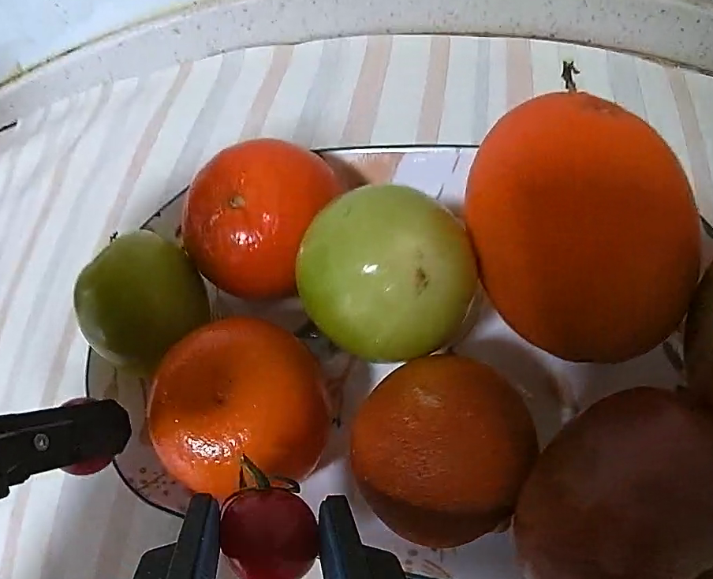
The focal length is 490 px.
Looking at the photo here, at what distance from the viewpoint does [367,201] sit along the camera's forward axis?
13.7 centimetres

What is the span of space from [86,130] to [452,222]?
1.052 feet

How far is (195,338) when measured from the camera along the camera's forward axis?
6.11 inches

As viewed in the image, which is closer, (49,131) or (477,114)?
(477,114)

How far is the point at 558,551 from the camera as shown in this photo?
91 mm

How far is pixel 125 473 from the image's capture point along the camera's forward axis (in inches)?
6.61

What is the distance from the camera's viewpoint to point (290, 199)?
169 millimetres

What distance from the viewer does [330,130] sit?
25.3 centimetres

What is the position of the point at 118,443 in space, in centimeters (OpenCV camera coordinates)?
(-7.8, 4.9, 14.1)

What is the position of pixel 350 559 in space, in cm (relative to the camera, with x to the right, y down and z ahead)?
(0.0, 5.1, 8.4)

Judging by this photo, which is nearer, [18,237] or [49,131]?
[18,237]

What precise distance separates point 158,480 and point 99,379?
2.25 inches

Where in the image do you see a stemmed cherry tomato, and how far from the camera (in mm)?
[268, 536], 105 mm

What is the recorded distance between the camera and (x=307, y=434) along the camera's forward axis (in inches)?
5.72

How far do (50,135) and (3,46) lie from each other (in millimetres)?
104

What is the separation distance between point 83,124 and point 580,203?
365 mm

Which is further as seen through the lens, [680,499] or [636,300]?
[636,300]

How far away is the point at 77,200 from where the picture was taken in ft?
0.96
